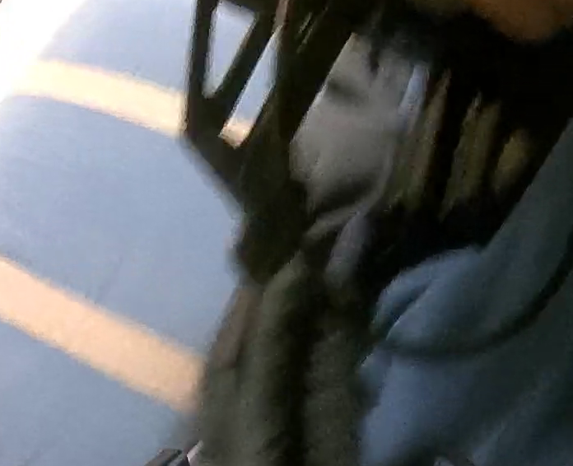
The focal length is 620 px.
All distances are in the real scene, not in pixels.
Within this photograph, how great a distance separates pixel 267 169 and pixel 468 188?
54mm

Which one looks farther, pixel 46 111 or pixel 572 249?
pixel 46 111

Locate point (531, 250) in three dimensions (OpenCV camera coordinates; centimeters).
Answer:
(8.2, 0.4, 19.4)

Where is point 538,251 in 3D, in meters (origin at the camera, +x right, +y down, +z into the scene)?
(0.083, 0.004, 0.192)

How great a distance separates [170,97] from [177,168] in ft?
0.25

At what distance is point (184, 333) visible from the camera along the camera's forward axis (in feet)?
1.53

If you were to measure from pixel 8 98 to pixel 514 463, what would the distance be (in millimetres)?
577

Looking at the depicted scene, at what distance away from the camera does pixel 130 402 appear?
1.444ft

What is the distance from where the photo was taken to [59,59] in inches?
22.57

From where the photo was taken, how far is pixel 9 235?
1.567ft

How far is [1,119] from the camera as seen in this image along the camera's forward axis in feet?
1.80

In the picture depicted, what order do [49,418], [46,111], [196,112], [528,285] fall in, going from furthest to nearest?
[46,111]
[49,418]
[528,285]
[196,112]

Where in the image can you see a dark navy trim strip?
(308, 435)

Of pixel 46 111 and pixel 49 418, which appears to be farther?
pixel 46 111

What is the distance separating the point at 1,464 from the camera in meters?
0.41

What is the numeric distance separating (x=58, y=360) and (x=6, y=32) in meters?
0.46

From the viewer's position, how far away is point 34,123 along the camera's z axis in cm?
53.2

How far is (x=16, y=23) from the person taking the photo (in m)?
0.69
